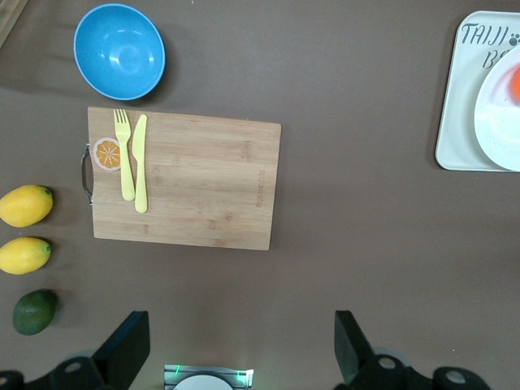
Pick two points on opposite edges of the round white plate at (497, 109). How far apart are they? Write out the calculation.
Physical size ≈ 17.9 cm
Opposite edges: (497, 62), (497, 163)
Apparent size = 163 - 62 = 101 px
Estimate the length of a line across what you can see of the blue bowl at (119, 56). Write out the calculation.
Physical size ≈ 13.4 cm
Opposite edges: (74, 52), (164, 52)
Apparent size = 164 - 74 = 90 px
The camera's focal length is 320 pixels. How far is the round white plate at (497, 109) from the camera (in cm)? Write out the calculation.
Depth = focal length × physical size / apparent size = 320 × 17.9 / 101 = 56.7 cm
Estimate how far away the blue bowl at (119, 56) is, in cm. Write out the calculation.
Depth = focal length × physical size / apparent size = 320 × 13.4 / 90 = 47.6 cm
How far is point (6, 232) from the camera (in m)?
0.592
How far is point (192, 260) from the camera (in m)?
0.620
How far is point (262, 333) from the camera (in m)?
0.668
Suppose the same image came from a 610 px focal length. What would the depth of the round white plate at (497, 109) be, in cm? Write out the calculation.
Depth = focal length × physical size / apparent size = 610 × 17.9 / 101 = 108.1 cm
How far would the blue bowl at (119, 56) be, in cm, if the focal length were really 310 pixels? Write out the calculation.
Depth = focal length × physical size / apparent size = 310 × 13.4 / 90 = 46.2 cm
